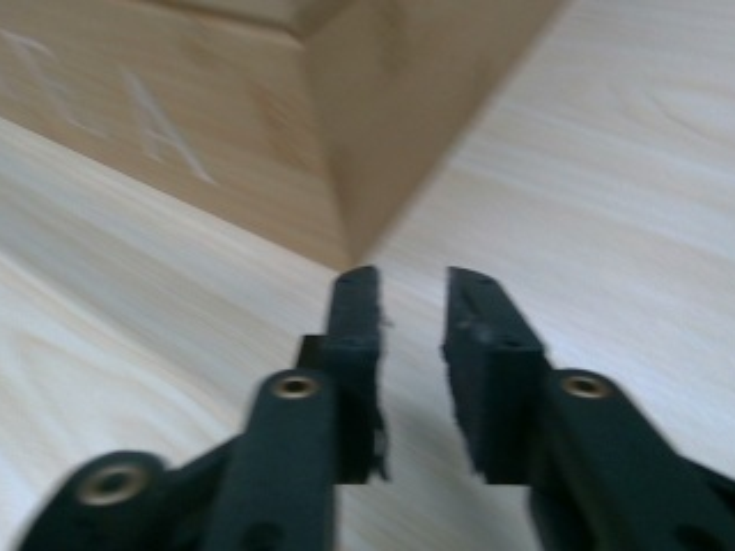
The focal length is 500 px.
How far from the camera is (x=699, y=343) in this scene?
0.413 ft

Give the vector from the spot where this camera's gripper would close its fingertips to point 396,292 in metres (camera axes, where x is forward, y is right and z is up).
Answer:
(0.033, -0.001, 0.001)

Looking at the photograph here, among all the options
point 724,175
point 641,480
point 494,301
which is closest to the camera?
point 641,480

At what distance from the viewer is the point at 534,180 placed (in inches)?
6.54

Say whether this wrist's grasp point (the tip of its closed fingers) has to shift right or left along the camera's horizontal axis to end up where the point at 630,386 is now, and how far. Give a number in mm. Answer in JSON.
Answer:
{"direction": "right", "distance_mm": 55}

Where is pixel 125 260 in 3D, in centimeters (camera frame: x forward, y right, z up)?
(16.7, -8.1, 0.5)

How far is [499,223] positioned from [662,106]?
3.30 inches

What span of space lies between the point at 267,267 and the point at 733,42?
205 millimetres

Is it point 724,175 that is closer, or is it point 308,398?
point 308,398

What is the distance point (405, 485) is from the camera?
0.374ft

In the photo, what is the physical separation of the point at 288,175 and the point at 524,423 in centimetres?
8.4

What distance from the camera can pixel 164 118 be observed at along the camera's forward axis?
14.2 cm

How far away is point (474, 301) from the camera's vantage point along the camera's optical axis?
8.4 centimetres

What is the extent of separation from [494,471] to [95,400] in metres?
0.11

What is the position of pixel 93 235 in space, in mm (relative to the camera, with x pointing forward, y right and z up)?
(176, -97, 14)

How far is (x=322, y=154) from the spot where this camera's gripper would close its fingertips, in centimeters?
3.9

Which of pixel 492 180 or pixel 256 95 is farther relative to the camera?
pixel 492 180

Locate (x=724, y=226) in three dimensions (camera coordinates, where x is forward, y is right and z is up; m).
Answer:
(0.146, 0.106, 0.015)

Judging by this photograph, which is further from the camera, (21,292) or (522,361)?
(21,292)

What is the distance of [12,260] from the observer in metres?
0.17

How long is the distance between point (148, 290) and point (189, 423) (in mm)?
50

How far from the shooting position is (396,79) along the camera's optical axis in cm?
12.7

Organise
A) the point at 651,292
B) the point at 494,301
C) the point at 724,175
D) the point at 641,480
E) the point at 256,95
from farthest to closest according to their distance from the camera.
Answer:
the point at 724,175
the point at 651,292
the point at 256,95
the point at 494,301
the point at 641,480

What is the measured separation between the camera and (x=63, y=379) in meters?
0.14

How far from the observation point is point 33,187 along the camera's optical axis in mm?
197

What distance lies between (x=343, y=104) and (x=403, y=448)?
0.267 ft

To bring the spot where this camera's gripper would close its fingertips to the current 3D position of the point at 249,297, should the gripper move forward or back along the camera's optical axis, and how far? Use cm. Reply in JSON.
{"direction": "forward", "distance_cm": 3.9}
